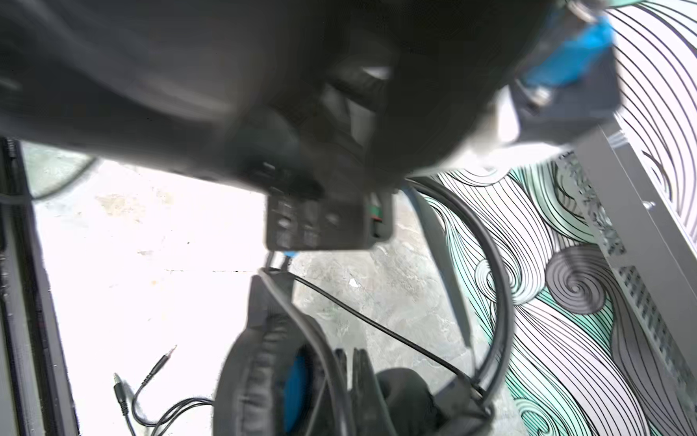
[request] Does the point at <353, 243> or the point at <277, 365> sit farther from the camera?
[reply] The point at <277, 365>.
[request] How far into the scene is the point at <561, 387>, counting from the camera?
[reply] About 59.3 centimetres.
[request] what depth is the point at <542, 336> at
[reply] About 60.2 centimetres.
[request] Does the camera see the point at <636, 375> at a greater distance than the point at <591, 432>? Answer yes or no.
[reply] No.
